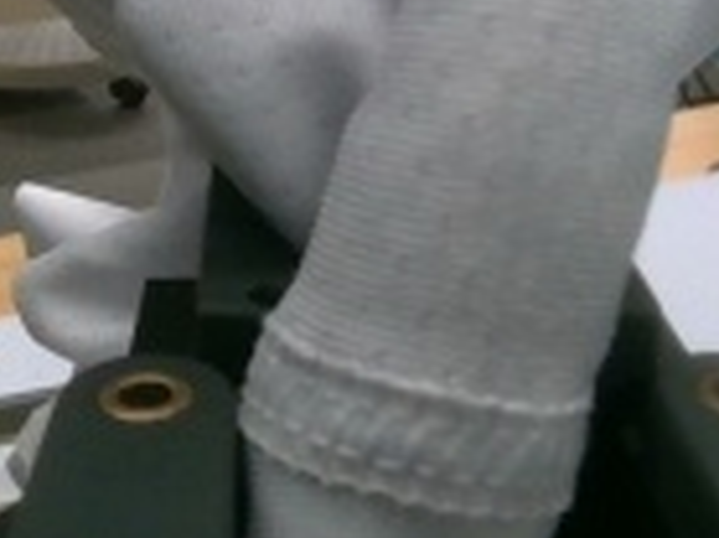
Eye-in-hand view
Q: Now determine: the surface at 106,85 or the surface at 556,390, which is farther from the camera?
A: The surface at 106,85
Q: How far back from the lens is the surface at 23,121?
A: 193.6 cm
Q: i need the depth for the cloth @ 411,54
A: 7.1 cm
Q: What's the range from the camera to the surface at 199,437?
A: 7.2 cm
Q: Need depth of the surface at 716,173 from the camera.
A: 62.3 cm
Q: Does the camera see the surface at 80,162 from a shorter distance than the surface at 411,452? True or false?
A: False
Q: how far is the cloth @ 411,54 from the surface at 80,162 in real life
A: 183.0 cm
